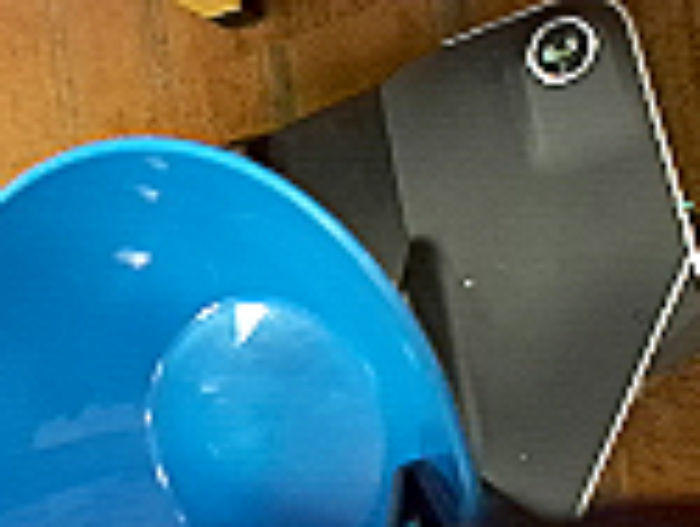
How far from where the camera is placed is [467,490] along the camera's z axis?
0.113 meters

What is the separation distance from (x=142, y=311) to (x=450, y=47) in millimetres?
414

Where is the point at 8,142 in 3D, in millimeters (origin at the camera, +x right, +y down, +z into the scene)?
(-896, -317, 1338)

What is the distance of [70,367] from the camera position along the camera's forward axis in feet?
0.571

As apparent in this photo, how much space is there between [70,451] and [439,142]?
0.402m

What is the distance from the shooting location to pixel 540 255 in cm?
43.3

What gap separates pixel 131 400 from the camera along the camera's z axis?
0.618 feet

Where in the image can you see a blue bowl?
(170, 367)

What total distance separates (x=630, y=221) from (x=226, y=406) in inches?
14.04

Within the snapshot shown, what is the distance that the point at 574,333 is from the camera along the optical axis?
16.33 inches

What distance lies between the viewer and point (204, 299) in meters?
0.185

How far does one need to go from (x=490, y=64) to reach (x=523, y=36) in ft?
0.117

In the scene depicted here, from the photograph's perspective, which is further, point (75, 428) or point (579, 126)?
point (579, 126)

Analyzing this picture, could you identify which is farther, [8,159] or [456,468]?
[8,159]

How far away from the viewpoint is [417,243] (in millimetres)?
488

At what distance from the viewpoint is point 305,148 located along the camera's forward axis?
0.616 meters

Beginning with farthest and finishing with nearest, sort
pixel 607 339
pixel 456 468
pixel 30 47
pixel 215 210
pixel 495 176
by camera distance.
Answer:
pixel 30 47 > pixel 495 176 > pixel 607 339 > pixel 215 210 > pixel 456 468

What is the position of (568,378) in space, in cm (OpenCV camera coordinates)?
(18.1, 9.5, 41.5)
